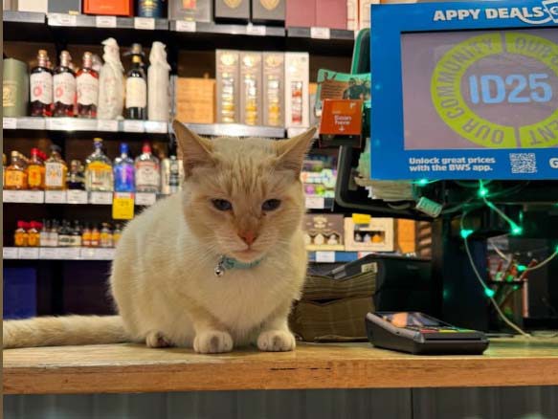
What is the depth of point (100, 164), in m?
3.113
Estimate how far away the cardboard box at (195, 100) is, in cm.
347.1
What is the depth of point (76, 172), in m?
3.115
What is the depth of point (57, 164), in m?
3.014
